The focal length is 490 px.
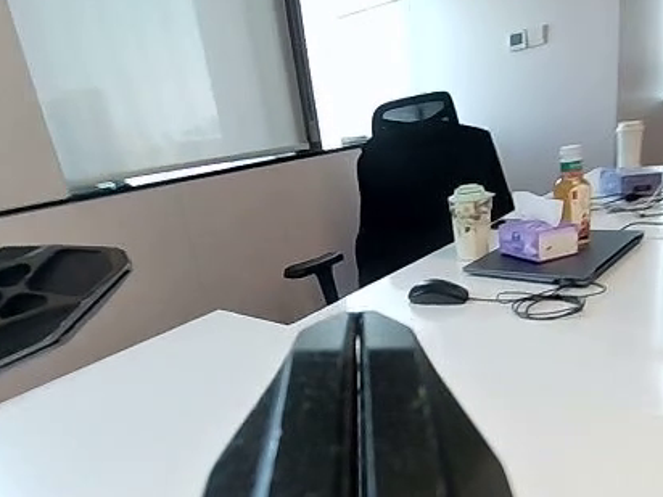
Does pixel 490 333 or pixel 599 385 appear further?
pixel 490 333

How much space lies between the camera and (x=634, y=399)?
1.489ft

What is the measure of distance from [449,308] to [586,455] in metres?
0.37

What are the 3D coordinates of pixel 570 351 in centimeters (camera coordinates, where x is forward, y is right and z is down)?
(56.5, 29.1, 12.5)

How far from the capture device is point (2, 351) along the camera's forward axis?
0.13 m

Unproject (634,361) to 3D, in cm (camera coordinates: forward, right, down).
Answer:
(51.9, 34.3, 12.7)

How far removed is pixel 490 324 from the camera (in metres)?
0.68

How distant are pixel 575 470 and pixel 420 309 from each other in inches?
15.81

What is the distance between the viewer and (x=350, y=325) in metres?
0.09

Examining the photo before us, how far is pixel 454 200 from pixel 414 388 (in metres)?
0.96

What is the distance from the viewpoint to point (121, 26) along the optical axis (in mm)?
1584

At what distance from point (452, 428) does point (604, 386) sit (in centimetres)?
51.5

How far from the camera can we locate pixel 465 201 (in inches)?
38.39

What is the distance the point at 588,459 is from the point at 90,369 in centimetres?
71.4

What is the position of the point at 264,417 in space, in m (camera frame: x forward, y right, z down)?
(0.066, -0.009, 0.023)

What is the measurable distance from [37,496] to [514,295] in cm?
66.4

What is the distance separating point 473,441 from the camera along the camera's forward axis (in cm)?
6.2

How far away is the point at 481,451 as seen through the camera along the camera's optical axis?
6.2 cm

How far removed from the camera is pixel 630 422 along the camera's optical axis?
42.4 centimetres
